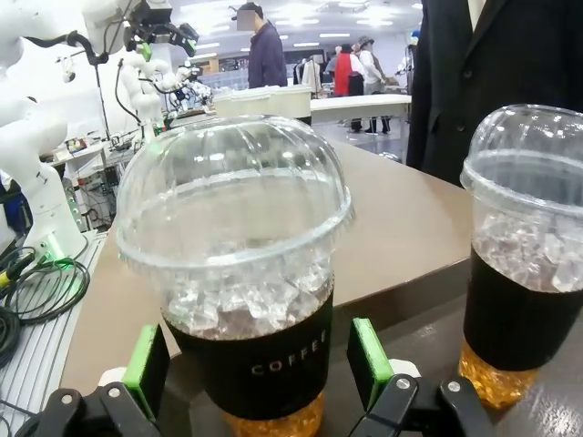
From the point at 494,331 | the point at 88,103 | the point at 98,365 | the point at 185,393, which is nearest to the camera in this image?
the point at 494,331

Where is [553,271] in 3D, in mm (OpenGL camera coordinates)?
(111, -19, -109)

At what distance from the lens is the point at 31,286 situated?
0.641 meters

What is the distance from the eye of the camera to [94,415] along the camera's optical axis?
0.083 m

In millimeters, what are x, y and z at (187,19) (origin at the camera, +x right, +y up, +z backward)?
(-1868, 3702, -4868)

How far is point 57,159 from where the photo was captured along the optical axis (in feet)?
6.179

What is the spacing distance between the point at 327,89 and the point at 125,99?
4.950 meters

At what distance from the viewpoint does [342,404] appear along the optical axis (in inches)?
7.73

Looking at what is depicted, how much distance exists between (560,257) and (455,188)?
0.456 metres

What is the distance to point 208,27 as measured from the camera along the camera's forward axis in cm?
507.5

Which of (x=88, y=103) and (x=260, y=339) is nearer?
(x=260, y=339)

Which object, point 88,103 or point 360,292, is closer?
point 360,292

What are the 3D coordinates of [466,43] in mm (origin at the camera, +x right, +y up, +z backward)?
(313, 330, -469)

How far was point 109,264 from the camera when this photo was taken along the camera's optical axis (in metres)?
0.417

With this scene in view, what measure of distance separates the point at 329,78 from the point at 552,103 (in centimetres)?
663.1

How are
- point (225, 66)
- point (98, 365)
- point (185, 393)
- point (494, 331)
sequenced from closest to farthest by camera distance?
point (494, 331)
point (185, 393)
point (98, 365)
point (225, 66)

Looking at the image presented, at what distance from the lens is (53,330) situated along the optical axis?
0.500m

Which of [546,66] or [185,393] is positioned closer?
[185,393]

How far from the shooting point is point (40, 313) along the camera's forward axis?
1.771 ft

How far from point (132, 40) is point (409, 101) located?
2.085 meters

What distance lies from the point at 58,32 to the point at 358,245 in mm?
835

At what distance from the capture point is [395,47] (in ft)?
18.891

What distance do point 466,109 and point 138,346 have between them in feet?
1.989
